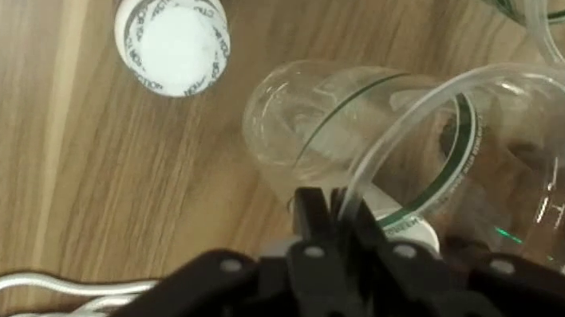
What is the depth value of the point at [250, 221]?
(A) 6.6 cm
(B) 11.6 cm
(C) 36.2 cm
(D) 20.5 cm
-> C
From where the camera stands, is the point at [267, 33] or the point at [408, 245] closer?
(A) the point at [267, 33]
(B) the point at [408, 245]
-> B
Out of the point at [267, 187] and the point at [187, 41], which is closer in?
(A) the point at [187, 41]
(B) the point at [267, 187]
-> A
